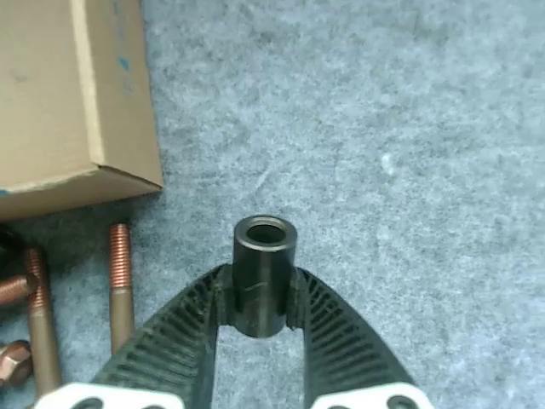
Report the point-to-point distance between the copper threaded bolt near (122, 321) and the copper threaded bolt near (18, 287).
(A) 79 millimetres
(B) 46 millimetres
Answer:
(B)
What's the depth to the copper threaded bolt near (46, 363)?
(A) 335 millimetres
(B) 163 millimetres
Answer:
(B)
